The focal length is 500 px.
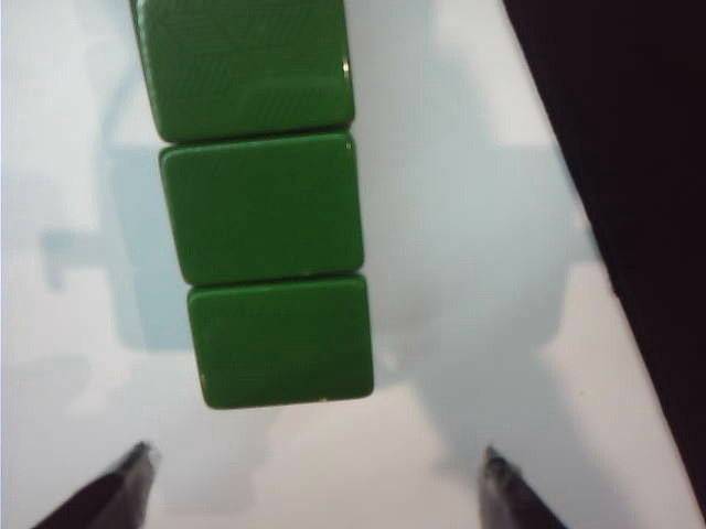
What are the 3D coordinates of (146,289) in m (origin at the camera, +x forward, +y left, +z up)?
(0.165, 0.071, -0.008)

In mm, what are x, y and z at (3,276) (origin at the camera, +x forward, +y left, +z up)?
(162, 116, -3)

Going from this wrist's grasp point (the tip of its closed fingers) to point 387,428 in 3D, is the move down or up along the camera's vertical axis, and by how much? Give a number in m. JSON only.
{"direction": "down", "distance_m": 0.021}

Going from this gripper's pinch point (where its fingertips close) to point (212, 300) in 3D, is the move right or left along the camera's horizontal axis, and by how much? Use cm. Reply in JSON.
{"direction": "left", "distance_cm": 2.7}

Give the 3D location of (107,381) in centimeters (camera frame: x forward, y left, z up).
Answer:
(17.3, 8.8, -4.0)

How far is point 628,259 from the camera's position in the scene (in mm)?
162

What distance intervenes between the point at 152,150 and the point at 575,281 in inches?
5.56

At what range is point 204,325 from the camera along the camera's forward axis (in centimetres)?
12.1

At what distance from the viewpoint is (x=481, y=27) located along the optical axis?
14.6 centimetres

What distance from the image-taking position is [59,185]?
6.10 inches

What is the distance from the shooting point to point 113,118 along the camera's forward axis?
15.0cm

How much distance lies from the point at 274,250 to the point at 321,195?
0.056 feet

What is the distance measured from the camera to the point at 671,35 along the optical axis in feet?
0.472

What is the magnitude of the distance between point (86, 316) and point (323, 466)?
9.8 cm

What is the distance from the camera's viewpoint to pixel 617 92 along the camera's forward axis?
148mm

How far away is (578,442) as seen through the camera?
185 millimetres

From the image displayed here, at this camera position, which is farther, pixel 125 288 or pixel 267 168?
pixel 125 288

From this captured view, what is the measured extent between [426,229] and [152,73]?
0.090 meters

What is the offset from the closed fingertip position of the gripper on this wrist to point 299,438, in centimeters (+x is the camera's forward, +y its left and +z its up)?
(8.7, 1.3, -2.4)

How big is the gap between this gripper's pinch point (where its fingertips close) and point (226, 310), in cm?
4.4

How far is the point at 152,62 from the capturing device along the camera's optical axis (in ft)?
0.345

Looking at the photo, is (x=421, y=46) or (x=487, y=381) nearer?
(x=421, y=46)

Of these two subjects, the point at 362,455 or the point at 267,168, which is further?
the point at 362,455

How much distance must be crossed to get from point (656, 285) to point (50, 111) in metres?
0.196

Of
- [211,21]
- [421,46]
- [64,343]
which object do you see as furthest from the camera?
[64,343]

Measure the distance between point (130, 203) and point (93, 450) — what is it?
9.2cm

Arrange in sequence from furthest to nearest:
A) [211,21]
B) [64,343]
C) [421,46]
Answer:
[64,343], [421,46], [211,21]
